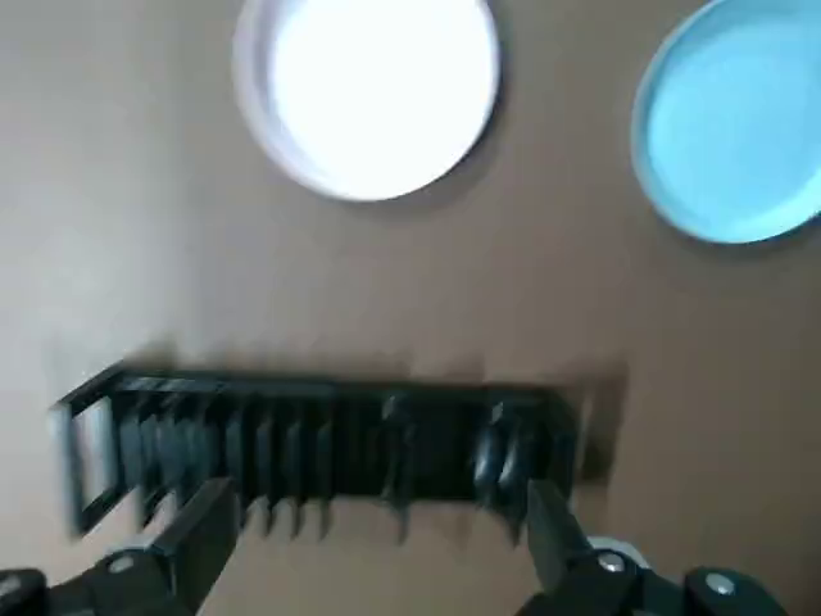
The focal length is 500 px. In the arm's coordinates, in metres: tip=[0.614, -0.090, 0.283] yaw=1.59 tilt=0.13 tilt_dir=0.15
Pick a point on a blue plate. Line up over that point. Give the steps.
Blue plate: pixel (731, 122)
Where the gripper would land: (397, 296)
Error right in the image ≈ 0.266 m
Error up in the image ≈ 0.140 m
Image right, in the arm's axes = (cos(yaw), sin(yaw)) = (cos(1.59), sin(1.59)) = (-0.019, 1.000)
Image up, in the arm's axes = (-sin(yaw), cos(yaw)) = (-1.000, -0.019)
Move = error right · image right + error up · image up = 0.266 · (-0.019, 1.000) + 0.140 · (-1.000, -0.019) = (-0.145, 0.263) m
Goal = tip + move = (0.614, -0.090) + (-0.145, 0.263) = (0.469, 0.173) m
Distance to move = √((-0.145)² + 0.263²) = 0.300 m
Already lined up (within 0.02 m)? 0.300 ≥ 0.02, so no
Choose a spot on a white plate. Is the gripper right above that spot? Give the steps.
White plate: pixel (370, 90)
Where the gripper would land: (397, 296)
Error right in the image ≈ -0.019 m
Error up in the image ≈ 0.163 m
Image right, in the arm's axes = (cos(yaw), sin(yaw)) = (cos(1.59), sin(1.59)) = (-0.019, 1.000)
Image up, in the arm's axes = (-sin(yaw), cos(yaw)) = (-1.000, -0.019)
Move = error right · image right + error up · image up = -0.019 · (-0.019, 1.000) + 0.163 · (-1.000, -0.019) = (-0.163, -0.022) m
Goal = tip + move = (0.614, -0.090) + (-0.163, -0.022) = (0.451, -0.112) m
Distance to move = √((-0.163)² + (-0.022)²) = 0.164 m
Lined up (within 0.02 m)? 0.164 ≥ 0.02, so no
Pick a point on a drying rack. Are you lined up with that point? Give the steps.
Drying rack: pixel (335, 444)
Where the gripper would land: (397, 296)
Error right in the image ≈ -0.055 m
Error up in the image ≈ -0.126 m
Image right, in the arm's axes = (cos(yaw), sin(yaw)) = (cos(1.59), sin(1.59)) = (-0.019, 1.000)
Image up, in the arm's axes = (-sin(yaw), cos(yaw)) = (-1.000, -0.019)
Move = error right · image right + error up · image up = -0.055 · (-0.019, 1.000) + (-0.126) · (-1.000, -0.019) = (0.127, -0.053) m
Goal = tip + move = (0.614, -0.090) + (0.127, -0.053) = (0.741, -0.143) m
Distance to move = √(0.127² + (-0.053)²) = 0.138 m
Lined up (within 0.02 m)? 0.138 ≥ 0.02, so no
